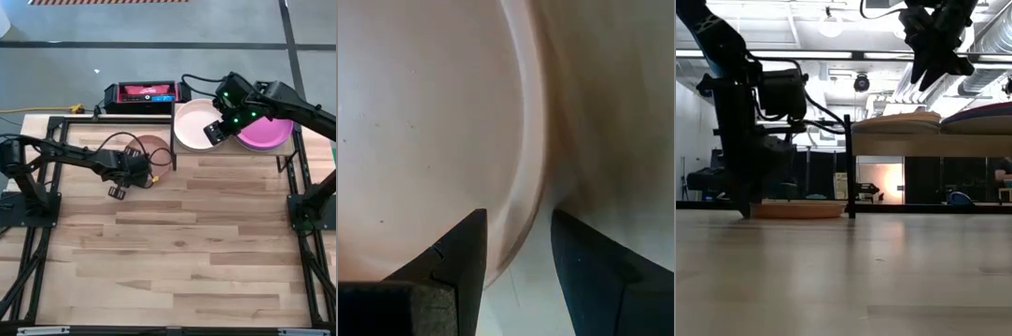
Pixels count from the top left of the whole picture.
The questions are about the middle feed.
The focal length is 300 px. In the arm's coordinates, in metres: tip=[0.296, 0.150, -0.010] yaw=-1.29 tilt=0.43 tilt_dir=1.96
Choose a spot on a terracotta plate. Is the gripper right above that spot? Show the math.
Terracotta plate: pixel (374, 131)
Going straight down, the gripper lands at: (524, 223)
Offset right in the picture ≈ -0.064 m
Offset up in the picture ≈ 0.028 m
Picture right, in the arm's axes = (cos(yaw), sin(yaw)) = (cos(-1.29), sin(-1.29)) = (0.277, -0.961)
Picture up, in the arm's axes = (-sin(yaw), cos(yaw)) = (0.961, 0.277)
Move = offset right × picture right + offset up × picture up = -0.064 × (0.277, -0.961) + 0.028 × (0.961, 0.277) = (0.009, 0.069) m
Target = tip + move = (0.296, 0.150) + (0.009, 0.069) = (0.305, 0.219) m
Distance to move = √(0.009² + 0.069²) = 0.070 m
Lined up (within 0.02 m)? 0.070 ≥ 0.02, so no
